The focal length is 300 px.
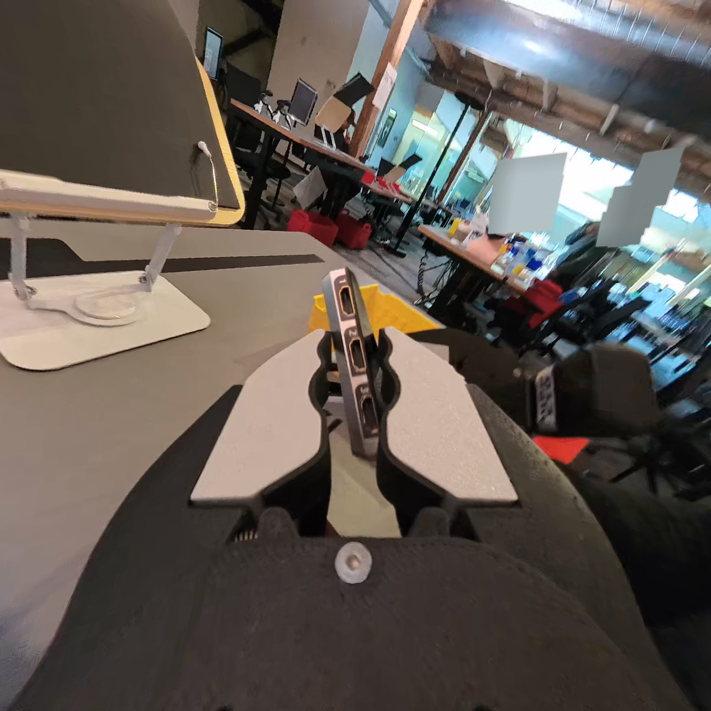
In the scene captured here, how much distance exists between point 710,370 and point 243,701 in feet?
9.048

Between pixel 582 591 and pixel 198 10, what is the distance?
786.2 cm

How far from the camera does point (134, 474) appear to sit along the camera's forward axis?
0.907 ft

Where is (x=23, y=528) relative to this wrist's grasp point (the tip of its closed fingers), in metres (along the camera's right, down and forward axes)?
(-0.246, 0.139, 0.079)

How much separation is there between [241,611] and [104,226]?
2.462 ft

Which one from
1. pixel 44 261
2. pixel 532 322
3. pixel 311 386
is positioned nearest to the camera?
pixel 311 386

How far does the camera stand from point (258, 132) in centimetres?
265.0

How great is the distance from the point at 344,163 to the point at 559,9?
234.8 cm

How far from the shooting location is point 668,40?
8.085 ft

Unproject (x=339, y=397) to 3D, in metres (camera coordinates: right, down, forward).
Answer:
(-0.011, 0.027, 0.192)

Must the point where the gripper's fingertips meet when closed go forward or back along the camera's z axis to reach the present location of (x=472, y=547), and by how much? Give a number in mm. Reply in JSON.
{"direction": "back", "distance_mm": 92}

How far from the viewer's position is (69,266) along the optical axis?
17.61 inches

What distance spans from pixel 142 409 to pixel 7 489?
0.111 meters

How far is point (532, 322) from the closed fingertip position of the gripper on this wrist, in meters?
2.414

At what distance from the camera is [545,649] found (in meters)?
0.040

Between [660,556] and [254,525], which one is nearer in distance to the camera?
[254,525]

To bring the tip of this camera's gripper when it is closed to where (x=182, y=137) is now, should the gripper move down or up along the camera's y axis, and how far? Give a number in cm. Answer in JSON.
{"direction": "up", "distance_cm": 26.4}

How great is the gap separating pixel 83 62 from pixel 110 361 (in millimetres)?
308

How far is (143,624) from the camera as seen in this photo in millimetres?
43

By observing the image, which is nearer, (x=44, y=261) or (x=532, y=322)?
(x=44, y=261)

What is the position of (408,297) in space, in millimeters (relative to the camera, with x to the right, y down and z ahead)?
(572, -624, 3234)

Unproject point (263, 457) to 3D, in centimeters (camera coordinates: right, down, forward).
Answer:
(-2.2, 2.4, 7.1)

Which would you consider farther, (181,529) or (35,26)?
(35,26)

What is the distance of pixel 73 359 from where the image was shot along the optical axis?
1.096 feet

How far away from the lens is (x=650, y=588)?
0.877 feet

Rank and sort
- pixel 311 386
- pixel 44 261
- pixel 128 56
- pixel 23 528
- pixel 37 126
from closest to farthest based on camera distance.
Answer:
pixel 311 386 < pixel 23 528 < pixel 37 126 < pixel 128 56 < pixel 44 261

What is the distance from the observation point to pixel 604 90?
3.125 m
